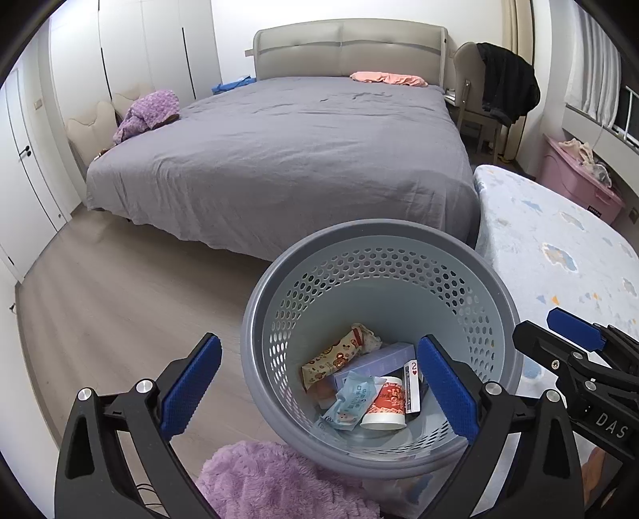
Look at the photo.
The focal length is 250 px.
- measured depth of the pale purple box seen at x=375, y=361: 35.7 centimetres
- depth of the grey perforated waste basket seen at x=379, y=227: 28.4 centimetres
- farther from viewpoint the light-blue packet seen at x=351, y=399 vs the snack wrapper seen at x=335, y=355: the snack wrapper
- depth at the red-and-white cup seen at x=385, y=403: 31.7 centimetres
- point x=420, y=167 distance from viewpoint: 35.7 centimetres
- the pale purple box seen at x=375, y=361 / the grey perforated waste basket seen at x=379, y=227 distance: 20.8 centimetres
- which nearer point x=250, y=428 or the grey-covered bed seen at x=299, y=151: the grey-covered bed seen at x=299, y=151
